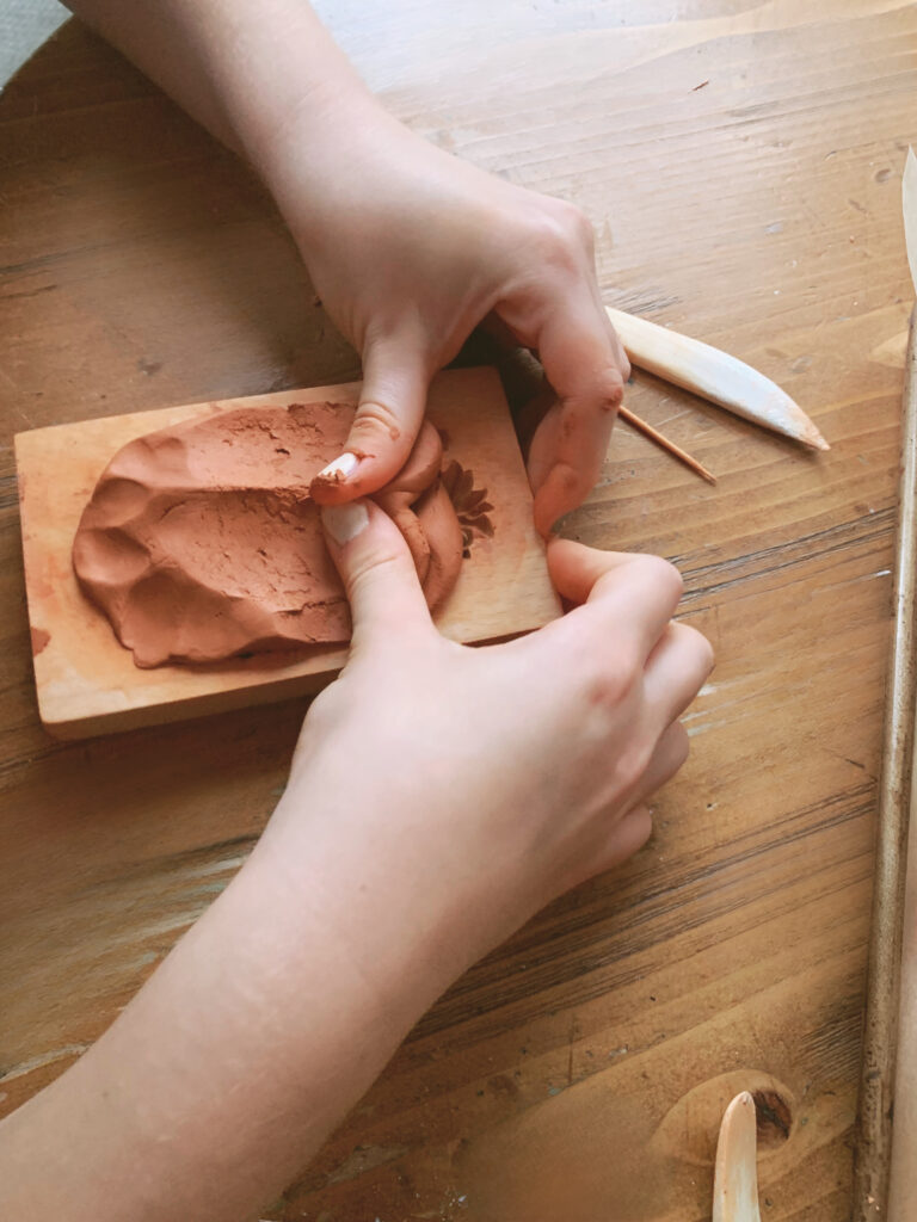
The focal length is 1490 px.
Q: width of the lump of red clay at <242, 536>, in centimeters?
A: Somewhere near 6.6cm.
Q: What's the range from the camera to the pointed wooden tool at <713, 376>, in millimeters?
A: 468mm.
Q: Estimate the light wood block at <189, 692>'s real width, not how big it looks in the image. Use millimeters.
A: Close to 85mm.
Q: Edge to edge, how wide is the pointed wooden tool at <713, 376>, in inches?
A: 0.6in or so.
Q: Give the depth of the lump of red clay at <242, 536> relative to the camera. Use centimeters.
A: Around 41.4cm.
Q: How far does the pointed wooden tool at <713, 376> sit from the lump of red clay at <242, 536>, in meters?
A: Close to 0.159m.
